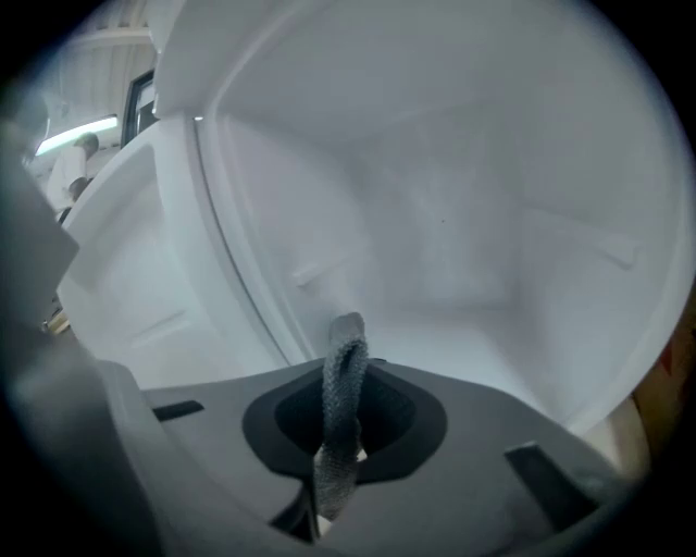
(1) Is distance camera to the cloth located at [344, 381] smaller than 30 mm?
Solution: No.
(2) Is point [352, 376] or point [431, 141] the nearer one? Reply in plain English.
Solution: Comparing how far point [352, 376] and point [431, 141] are from the camera, the nearer is point [352, 376].
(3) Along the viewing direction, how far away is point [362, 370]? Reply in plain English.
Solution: The picture puts point [362, 370] at a depth of 84 mm.
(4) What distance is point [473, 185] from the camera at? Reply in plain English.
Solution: The picture puts point [473, 185] at a depth of 134 mm.
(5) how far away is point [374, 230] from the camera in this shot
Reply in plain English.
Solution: The camera's distance to point [374, 230] comes out to 198 mm.
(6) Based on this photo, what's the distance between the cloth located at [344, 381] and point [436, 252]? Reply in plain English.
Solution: The vector from the cloth located at [344, 381] to point [436, 252] has a length of 169 mm.
